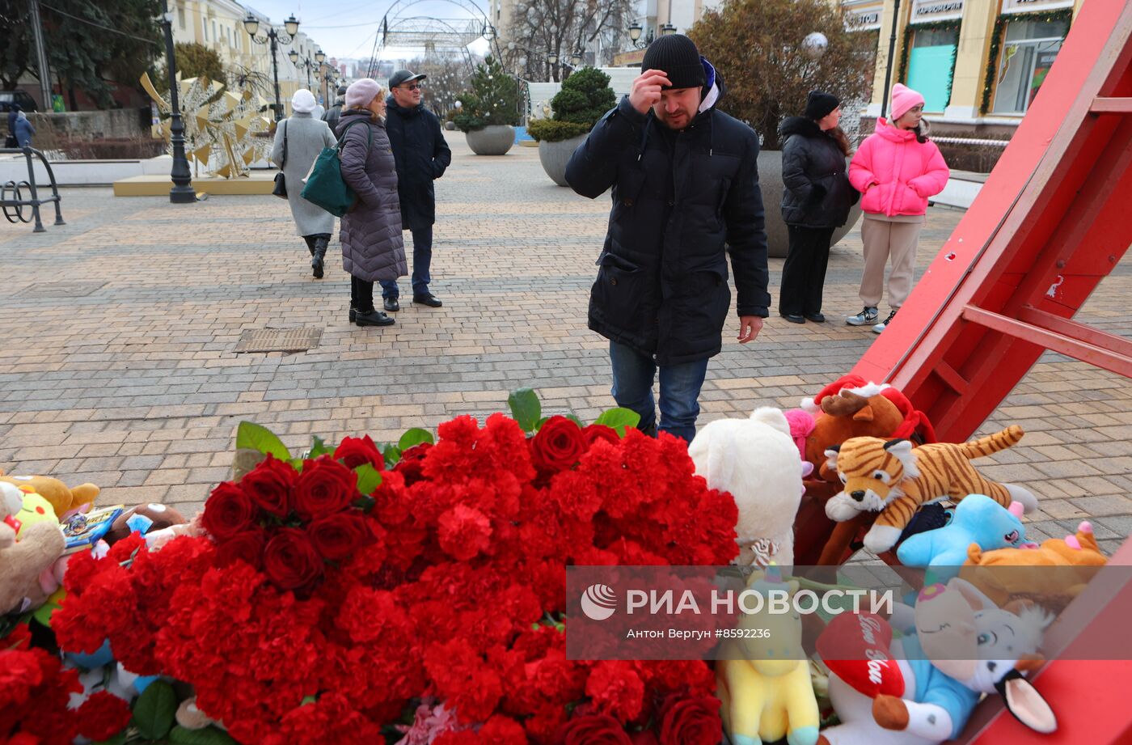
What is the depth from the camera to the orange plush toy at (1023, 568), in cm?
181.9
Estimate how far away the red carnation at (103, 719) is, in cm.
171.8
